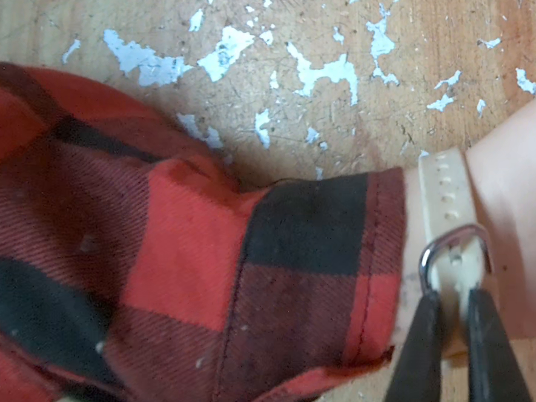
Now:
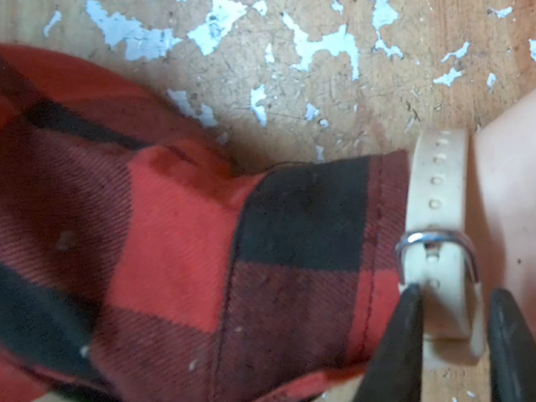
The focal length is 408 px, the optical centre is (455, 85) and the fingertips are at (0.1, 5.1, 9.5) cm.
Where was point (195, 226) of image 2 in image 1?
[208, 230]
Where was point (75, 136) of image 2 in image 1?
[97, 150]
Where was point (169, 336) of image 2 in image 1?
[178, 335]
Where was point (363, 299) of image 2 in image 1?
[360, 303]
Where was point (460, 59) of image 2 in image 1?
[452, 86]
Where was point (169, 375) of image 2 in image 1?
[176, 372]
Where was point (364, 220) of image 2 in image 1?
[362, 227]
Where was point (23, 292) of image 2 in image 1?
[46, 290]
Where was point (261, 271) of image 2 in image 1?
[267, 273]
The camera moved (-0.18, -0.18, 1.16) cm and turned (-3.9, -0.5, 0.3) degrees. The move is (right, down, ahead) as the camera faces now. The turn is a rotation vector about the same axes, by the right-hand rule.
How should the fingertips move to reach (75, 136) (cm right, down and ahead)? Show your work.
Same point in image 1: (97, 150)
Lens distortion: small
With the camera's turn undone = (97, 150) rotated by (3.9, 0.5, -0.3) degrees = (107, 123)
Shift in x = 107 - 75 = 32 px
Pixels from centre = 107 - 455 = -348 px
Depth = (focal length * move right - pixels from centre * move ahead) / shift = (408 * (-0.18) - (-348) * 1.16) / 32 = (-73.44 - (-403.68)) / 32 = 330.24 / 32 = 10.3 cm
Right of the camera = (x - centre x) * depth / focal length = (75 - 455) * 10.3 / 408 = -9.6 cm
Down from the camera = (y - centre y) * depth / focal length = (136 - 85) * 10.3 / 408 = 1.3 cm
From the fingertips = (right, down, depth) - fingertips = (-9.6, 1.3, 10.3) - (0.1, 5.1, 9.5) = (-9.7, -3.8, 0.8) cm
Is that point where the fingertips would close? no
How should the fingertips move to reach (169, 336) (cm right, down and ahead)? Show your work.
Same point in image 1: (178, 335)
Lens distortion: small
With the camera's turn undone = (178, 335) rotated by (3.9, 0.5, -0.3) degrees = (195, 298)
Shift in y = 298 - 336 = -38 px
Pixels from centre = 298 - 85 = 213 px
Depth = (focal length * move down - pixels from centre * move ahead) / shift = (408 * (-0.18) - 213 * 1.16) / (-38) = (-73.44 - 247.08) / (-38) = -320.52 / (-38) = 8.4 cm
Right of the camera: about -5.9 cm
Down from the camera: about 4.9 cm
From the fingertips = (right, down, depth) - fingertips = (-5.9, 4.9, 8.4) - (0.1, 5.1, 9.5) = (-6.0, -0.2, -1.1) cm
Is that point where the fingertips would close? no
